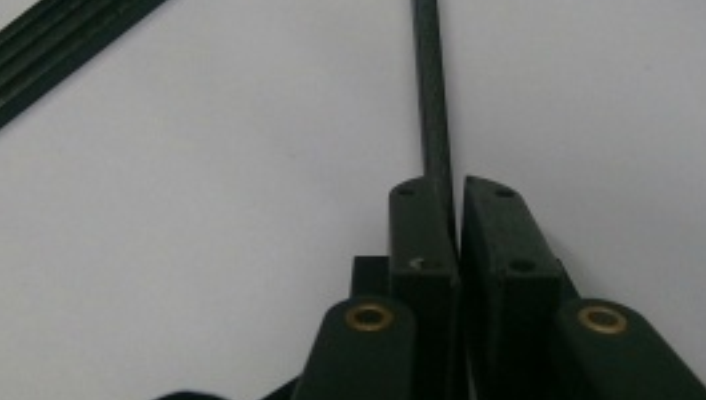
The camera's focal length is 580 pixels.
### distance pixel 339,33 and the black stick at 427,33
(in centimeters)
2.2 centimeters

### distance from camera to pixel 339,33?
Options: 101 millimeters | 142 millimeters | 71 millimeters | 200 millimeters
142 millimeters

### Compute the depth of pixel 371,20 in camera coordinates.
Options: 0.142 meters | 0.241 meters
0.142 meters

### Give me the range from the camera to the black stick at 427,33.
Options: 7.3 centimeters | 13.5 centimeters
13.5 centimeters

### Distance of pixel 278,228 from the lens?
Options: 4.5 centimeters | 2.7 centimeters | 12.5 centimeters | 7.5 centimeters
12.5 centimeters

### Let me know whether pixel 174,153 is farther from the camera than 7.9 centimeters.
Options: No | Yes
Yes

